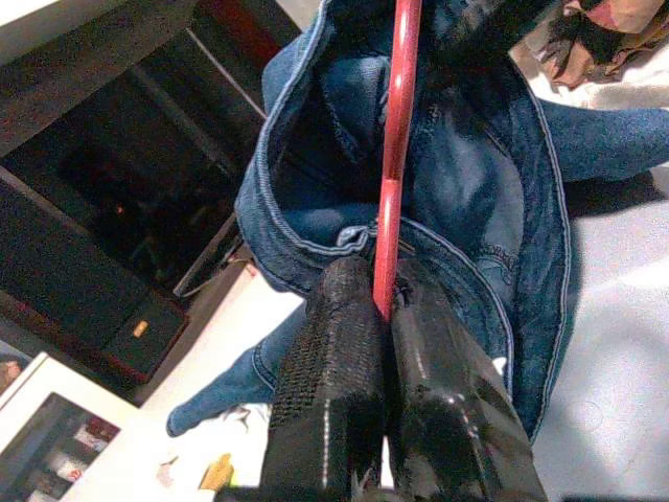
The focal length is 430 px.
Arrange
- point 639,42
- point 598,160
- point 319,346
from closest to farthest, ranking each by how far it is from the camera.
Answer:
point 319,346, point 598,160, point 639,42

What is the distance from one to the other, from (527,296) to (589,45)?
0.246m

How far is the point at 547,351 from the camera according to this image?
0.706 feet

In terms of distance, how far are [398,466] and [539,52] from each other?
0.425 m

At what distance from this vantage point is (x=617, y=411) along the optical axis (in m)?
0.189

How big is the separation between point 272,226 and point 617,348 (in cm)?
18.0

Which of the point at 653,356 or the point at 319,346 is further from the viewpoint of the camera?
the point at 653,356

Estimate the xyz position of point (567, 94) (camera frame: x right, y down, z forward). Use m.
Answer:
(0.202, -0.138, 0.374)

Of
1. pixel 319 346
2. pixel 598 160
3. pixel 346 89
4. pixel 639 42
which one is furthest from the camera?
pixel 639 42

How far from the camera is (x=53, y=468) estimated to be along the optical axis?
108.6 centimetres

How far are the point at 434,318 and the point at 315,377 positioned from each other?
0.071 ft

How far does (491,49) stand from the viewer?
0.598 ft

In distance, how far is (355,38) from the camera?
0.568ft

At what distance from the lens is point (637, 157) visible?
22.3 cm

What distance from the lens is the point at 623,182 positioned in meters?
0.279

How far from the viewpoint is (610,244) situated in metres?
0.253

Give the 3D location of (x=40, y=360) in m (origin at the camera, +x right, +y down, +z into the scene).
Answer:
(-0.760, 0.277, 1.081)

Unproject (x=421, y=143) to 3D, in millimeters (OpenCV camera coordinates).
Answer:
(41, -53, 211)

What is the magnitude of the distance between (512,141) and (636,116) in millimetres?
70

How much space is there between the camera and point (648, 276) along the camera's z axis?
22.2cm

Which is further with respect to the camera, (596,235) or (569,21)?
(569,21)

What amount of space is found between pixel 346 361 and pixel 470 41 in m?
0.165

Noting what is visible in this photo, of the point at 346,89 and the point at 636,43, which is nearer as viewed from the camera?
the point at 346,89
